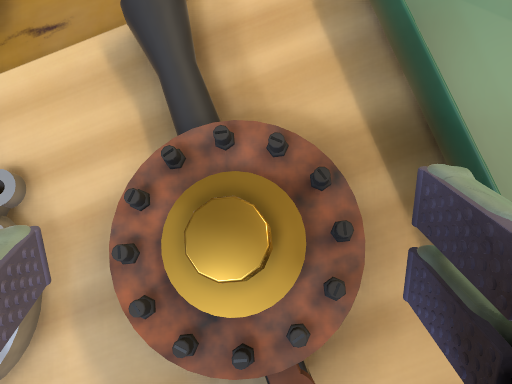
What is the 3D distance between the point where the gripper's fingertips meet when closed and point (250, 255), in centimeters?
7.2

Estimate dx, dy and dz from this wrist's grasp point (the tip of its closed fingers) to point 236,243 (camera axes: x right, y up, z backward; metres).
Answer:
(-0.002, -0.005, -0.072)

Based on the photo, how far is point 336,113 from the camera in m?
0.30

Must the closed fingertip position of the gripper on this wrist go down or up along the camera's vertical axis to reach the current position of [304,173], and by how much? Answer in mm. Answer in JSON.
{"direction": "up", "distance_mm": 27}

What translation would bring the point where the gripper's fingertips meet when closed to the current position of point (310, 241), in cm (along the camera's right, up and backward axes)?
(3.4, -0.7, -9.5)

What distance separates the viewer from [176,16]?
0.922 ft

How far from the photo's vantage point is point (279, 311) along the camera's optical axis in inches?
8.64

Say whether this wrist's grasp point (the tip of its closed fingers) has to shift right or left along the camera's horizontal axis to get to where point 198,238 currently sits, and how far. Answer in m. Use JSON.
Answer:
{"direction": "left", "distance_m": 0.019}

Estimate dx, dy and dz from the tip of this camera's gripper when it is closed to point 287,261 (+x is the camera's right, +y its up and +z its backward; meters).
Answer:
(0.022, -0.016, -0.090)

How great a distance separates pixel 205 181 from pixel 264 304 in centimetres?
6.7

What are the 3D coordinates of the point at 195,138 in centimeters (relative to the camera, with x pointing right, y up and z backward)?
(-3.2, 2.8, -24.0)

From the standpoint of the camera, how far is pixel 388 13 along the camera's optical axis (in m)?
0.28

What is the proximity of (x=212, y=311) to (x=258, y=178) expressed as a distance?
0.225 ft

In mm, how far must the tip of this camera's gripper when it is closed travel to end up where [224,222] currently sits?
75

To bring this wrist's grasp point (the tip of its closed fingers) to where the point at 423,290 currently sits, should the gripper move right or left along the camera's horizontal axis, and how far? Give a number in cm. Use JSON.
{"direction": "right", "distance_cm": 5.5}

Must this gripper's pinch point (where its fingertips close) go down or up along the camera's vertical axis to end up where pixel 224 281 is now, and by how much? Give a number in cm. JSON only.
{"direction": "down", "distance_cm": 2.2}

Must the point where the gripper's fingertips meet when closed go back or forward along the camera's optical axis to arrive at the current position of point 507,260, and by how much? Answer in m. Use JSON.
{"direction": "back", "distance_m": 0.039}

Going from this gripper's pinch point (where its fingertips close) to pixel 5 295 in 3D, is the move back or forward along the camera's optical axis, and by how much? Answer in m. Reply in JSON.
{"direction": "back", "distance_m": 0.021}

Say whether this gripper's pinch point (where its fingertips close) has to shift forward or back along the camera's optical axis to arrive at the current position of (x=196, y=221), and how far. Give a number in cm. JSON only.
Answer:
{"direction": "forward", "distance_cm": 7.6}

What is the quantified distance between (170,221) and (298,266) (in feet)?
0.22
